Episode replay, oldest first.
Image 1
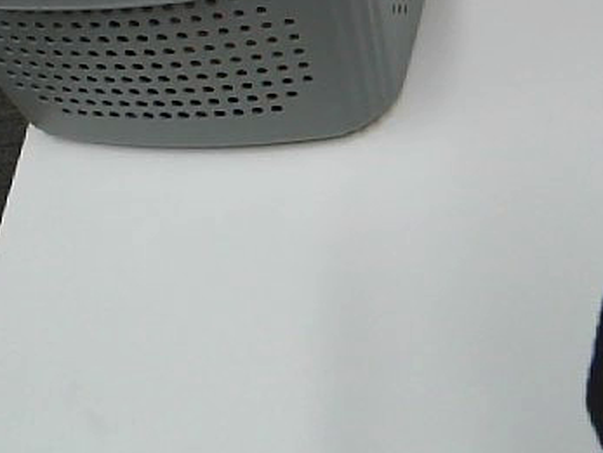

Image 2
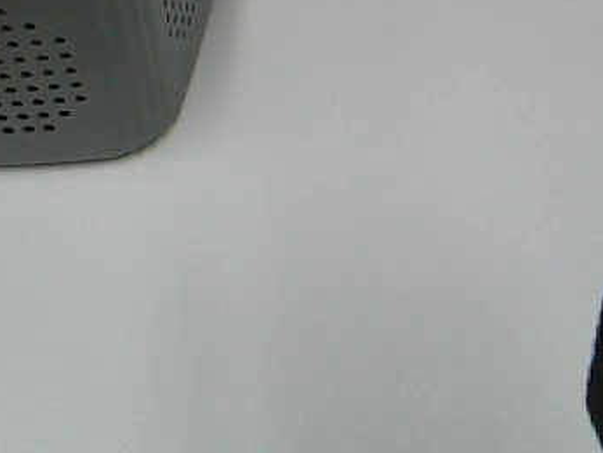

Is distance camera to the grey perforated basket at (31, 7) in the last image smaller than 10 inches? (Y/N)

N.

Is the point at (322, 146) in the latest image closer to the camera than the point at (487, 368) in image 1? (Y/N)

N.

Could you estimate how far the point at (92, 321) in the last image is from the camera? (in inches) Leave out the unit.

16.1

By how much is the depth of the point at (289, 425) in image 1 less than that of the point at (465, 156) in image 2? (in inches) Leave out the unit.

2.7

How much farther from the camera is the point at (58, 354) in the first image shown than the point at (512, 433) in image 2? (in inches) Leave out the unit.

2.2

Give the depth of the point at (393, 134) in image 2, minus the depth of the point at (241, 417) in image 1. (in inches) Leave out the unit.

2.8

